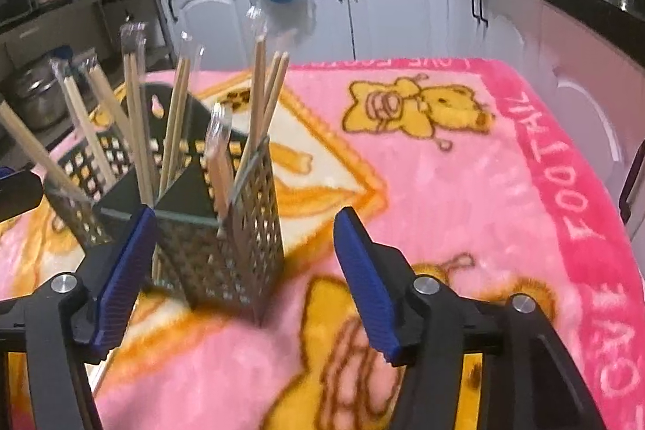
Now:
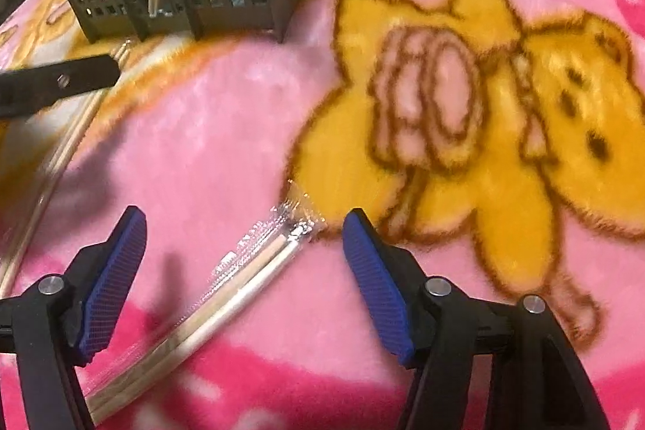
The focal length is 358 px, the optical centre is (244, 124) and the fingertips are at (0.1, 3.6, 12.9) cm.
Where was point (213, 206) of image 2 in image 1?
out of view
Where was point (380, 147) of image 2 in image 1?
[323, 422]
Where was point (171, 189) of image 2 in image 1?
out of view
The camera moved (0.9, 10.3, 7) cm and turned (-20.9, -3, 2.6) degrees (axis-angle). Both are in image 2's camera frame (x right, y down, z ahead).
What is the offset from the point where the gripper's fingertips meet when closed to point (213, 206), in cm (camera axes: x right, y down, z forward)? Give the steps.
Same point in image 1: out of view, so can't triangulate
Estimated depth: about 14.4 cm
Right of the camera = (x - centre x) * depth / focal length = (213 - 244) * 14.4 / 358 = -1.2 cm
Down from the camera = (y - centre y) * depth / focal length = (206 - 124) * 14.4 / 358 = 3.3 cm
Offset = (right, down, depth) - fingertips = (-1.2, 3.3, 14.4) - (0.1, 3.6, 12.9) = (-1.3, -0.3, 1.5) cm
Between the fingers? no
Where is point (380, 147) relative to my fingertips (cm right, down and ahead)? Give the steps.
Same point in image 1: (323, 422)
Lens distortion: too large to triangulate
Estimated depth: about 14.0 cm
Right of the camera: about 5.6 cm
Down from the camera: about 0.9 cm
Offset = (right, down, depth) - fingertips = (5.6, 0.9, 14.0) - (0.1, 3.6, 12.9) = (5.5, -2.7, 1.1) cm
Between the fingers? no
